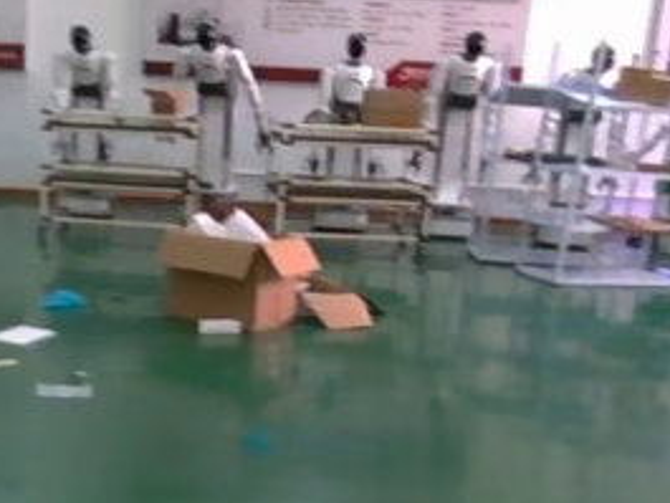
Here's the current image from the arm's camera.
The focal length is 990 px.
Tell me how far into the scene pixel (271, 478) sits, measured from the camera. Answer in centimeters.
301.0

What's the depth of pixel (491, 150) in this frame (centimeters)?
726.1

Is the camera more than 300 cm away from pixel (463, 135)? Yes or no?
Yes.

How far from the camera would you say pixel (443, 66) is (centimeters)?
726.6

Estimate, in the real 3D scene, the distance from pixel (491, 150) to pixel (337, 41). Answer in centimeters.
134.3

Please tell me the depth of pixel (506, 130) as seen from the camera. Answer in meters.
7.311

